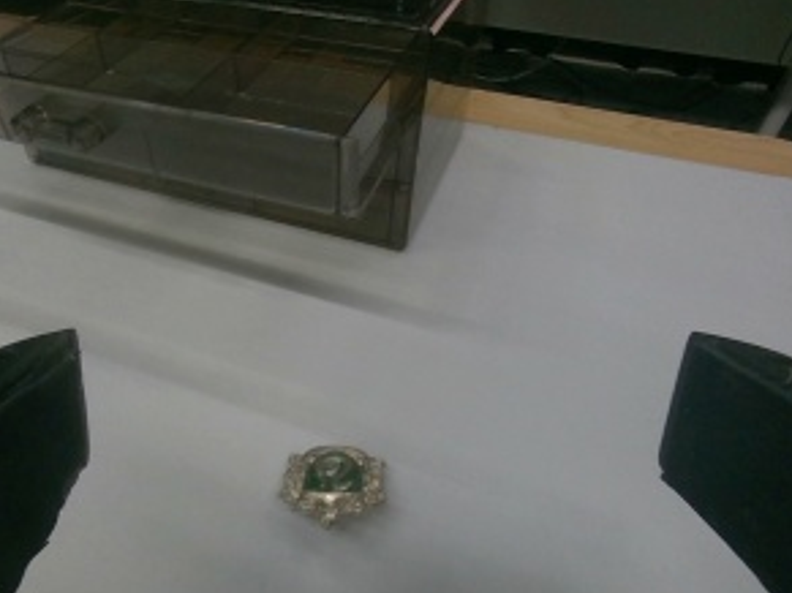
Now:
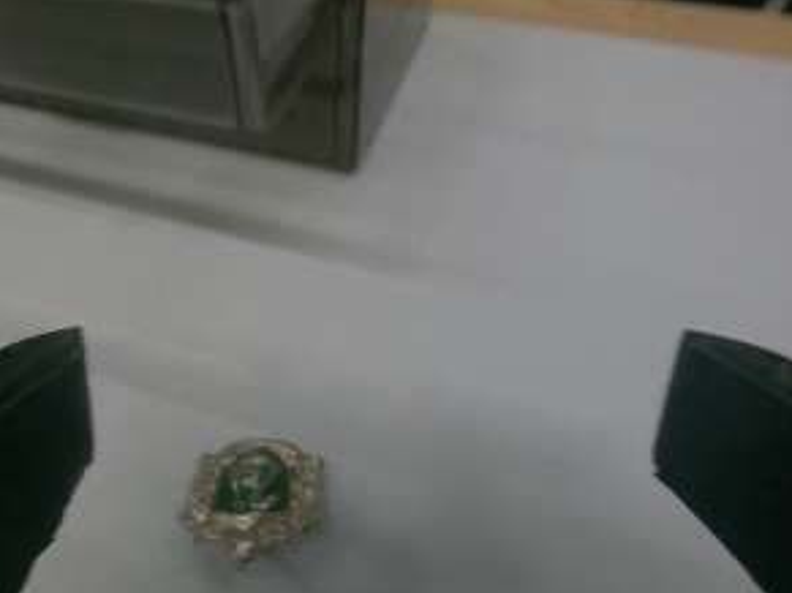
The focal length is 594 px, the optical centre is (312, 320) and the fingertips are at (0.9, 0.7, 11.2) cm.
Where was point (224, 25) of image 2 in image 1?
[337, 147]
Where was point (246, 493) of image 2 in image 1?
[329, 479]
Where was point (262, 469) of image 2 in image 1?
[339, 464]
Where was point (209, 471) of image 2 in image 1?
[298, 465]
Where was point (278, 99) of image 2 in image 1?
[364, 195]
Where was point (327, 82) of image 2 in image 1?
[390, 181]
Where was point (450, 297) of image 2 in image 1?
[484, 349]
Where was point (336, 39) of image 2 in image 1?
[397, 149]
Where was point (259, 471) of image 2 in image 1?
[338, 466]
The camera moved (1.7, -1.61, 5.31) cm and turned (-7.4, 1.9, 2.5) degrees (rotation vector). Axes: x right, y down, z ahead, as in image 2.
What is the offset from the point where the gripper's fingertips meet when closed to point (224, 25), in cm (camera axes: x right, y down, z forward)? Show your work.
Match in image 1: (337, 147)
Lens distortion: small
Without the rotation = (337, 147) rotated by (7.4, -1.9, -2.5) degrees = (308, 60)
Shift in x = 308 - 224 = 84 px
Pixels from centre = 308 - 312 = -4 px
Depth = (focal length * move right - pixels from centre * move ahead) / shift = (594 * 1.7 - (-4) * 5.31) / 84 = (1009.8 - (-21.24)) / 84 = 1031.04 / 84 = 12.3 cm
Right of the camera = (x - centre x) * depth / focal length = (224 - 312) * 12.3 / 594 = -1.8 cm
Down from the camera = (y - centre y) * depth / focal length = (25 - 320) * 12.3 / 594 = -6.1 cm
From the fingertips = (right, down, depth) - fingertips = (-1.8, -6.1, 12.3) - (0.9, 0.7, 11.2) = (-2.7, -6.8, 1.1) cm
Would closing now pinch that exact spot? no
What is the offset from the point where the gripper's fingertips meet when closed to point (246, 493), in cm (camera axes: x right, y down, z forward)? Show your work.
Match in image 1: (329, 479)
Lens distortion: small
Without the rotation = (329, 479) rotated by (7.4, -1.9, -2.5) degrees = (314, 399)
Shift in y = 399 - 493 = -94 px
Pixels from centre = 399 - 320 = 79 px
Depth = (focal length * move down - pixels from centre * move ahead) / shift = (594 * (-1.61) - 79 * 5.31) / (-94) = (-956.34 - 419.49) / (-94) = -1375.83 / (-94) = 14.6 cm
Right of the camera = (x - centre x) * depth / focal length = (246 - 312) * 14.6 / 594 = -1.6 cm
Down from the camera = (y - centre y) * depth / focal length = (493 - 320) * 14.6 / 594 = 4.3 cm
From the fingertips = (right, down, depth) - fingertips = (-1.6, 4.3, 14.6) - (0.9, 0.7, 11.2) = (-2.5, 3.6, 3.4) cm
Would closing now pinch that exact spot? no
